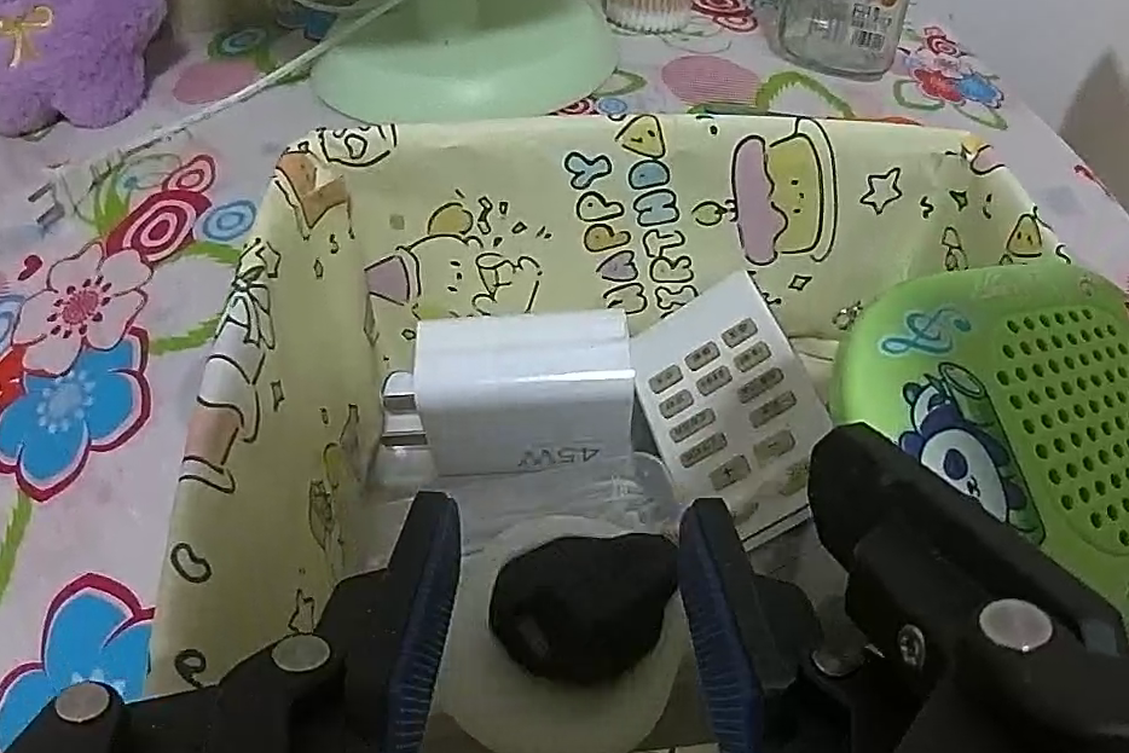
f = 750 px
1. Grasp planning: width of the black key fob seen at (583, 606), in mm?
29mm
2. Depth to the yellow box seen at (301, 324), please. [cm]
16.4cm
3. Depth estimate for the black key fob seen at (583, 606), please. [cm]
11.1cm
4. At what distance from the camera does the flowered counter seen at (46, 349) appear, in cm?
25.6cm
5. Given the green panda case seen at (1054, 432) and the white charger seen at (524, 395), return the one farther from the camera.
the white charger
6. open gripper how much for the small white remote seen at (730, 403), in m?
0.044m
